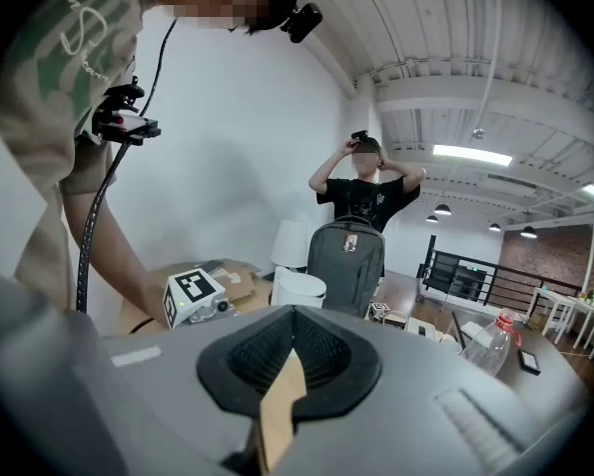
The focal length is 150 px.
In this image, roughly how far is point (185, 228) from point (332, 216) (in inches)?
49.04

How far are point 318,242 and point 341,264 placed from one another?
125mm

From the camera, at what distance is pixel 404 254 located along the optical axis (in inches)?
172.49

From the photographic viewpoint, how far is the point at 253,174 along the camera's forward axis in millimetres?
742

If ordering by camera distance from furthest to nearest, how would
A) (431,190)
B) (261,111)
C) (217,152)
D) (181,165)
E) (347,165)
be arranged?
(431,190) > (347,165) > (261,111) > (217,152) > (181,165)

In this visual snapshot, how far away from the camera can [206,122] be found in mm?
498

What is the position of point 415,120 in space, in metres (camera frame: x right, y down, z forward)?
(1.913, -1.853, 1.620)

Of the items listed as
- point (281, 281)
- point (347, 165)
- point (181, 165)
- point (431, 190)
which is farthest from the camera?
point (431, 190)

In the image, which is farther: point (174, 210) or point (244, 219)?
point (244, 219)

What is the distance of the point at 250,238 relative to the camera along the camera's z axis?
0.82 metres

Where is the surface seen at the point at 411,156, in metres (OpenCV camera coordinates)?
(2.534, -1.764, 2.561)

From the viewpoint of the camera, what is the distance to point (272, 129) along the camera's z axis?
75.0 cm

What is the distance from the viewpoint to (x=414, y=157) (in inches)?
99.43

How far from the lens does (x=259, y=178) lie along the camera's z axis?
776 millimetres

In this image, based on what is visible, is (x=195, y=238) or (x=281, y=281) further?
(x=195, y=238)

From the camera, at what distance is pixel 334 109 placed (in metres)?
1.14

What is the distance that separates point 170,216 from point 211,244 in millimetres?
225

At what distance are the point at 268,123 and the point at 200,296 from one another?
91.0cm

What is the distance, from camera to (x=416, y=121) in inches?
64.22

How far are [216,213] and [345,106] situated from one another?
1.73m

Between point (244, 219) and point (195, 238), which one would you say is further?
point (244, 219)

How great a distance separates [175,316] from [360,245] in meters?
0.56

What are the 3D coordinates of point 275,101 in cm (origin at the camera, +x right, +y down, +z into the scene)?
(-13.1, -82.2, 70.4)
